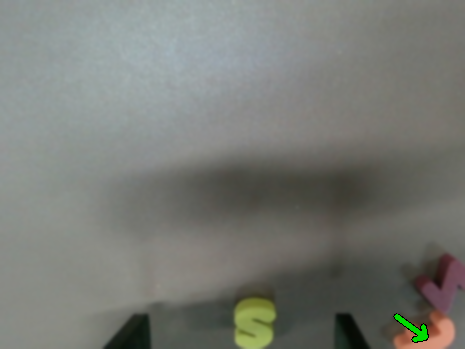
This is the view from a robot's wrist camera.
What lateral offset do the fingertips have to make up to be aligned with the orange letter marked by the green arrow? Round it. 10 centimeters right, more or less.
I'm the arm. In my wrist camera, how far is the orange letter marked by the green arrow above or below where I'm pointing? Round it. 1 centimeter down relative to the gripper axis.
